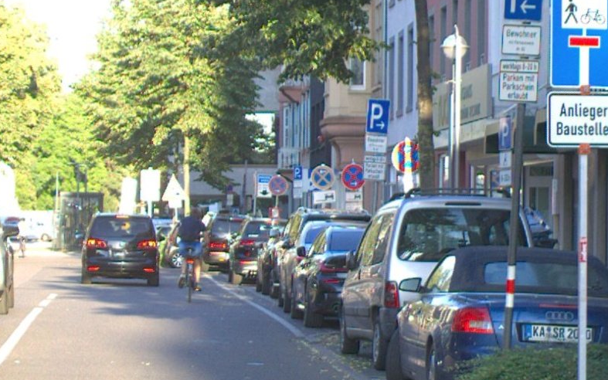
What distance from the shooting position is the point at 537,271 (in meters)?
21.4

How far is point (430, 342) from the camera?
23.3m

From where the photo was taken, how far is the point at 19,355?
26.4 metres

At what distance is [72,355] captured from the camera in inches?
1045

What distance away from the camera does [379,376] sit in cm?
2507

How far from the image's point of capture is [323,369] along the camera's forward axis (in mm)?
25259

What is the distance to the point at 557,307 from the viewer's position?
20.3 metres
